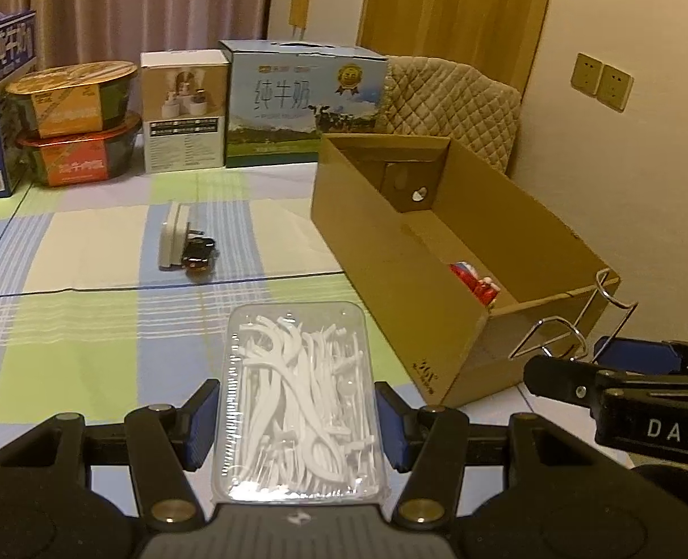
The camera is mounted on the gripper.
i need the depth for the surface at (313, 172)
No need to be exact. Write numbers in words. Seventy-one centimetres.
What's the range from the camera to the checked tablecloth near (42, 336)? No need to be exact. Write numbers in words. Thirty-five centimetres.
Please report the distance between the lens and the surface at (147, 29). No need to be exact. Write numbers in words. One hundred twenty centimetres.
